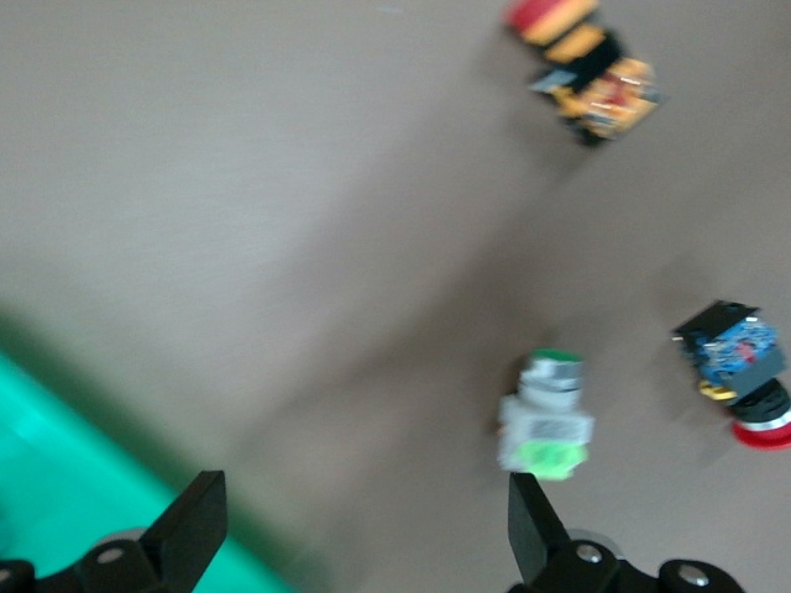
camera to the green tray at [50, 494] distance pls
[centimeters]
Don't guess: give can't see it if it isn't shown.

24.4

